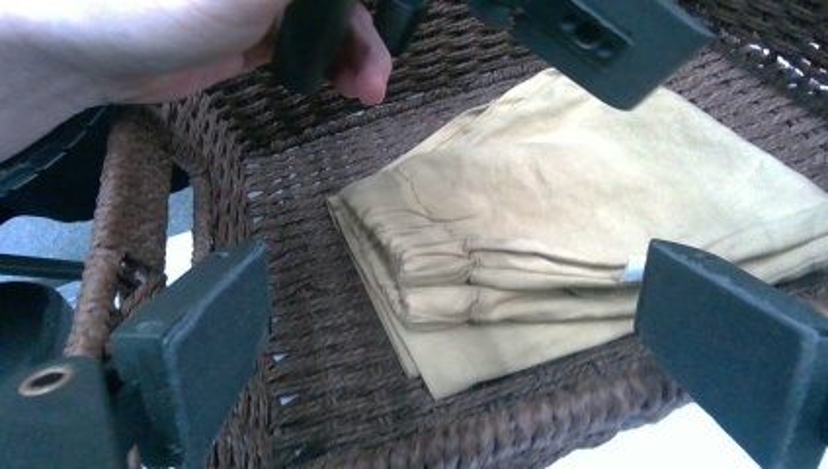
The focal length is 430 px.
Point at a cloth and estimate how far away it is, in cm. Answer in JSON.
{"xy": [506, 284], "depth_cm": 19.6}
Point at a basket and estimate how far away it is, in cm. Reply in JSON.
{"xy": [272, 149], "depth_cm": 31.8}
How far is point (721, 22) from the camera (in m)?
0.306
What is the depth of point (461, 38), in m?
0.296
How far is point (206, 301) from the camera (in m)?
0.068
